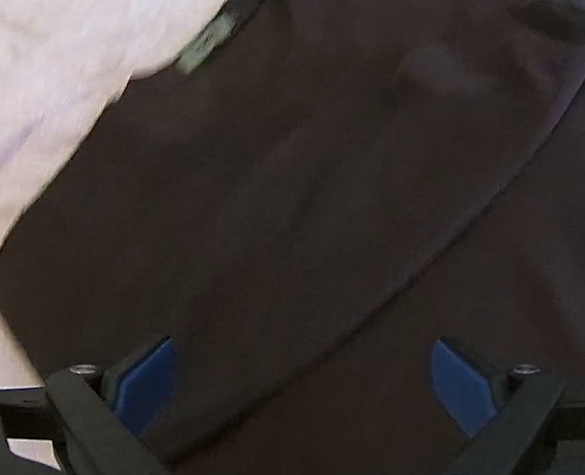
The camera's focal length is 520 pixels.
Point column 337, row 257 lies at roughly twenty-nine centimetres from the camera.
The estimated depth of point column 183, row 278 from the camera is thirty-two centimetres.
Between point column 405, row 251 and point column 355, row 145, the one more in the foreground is point column 405, row 251.
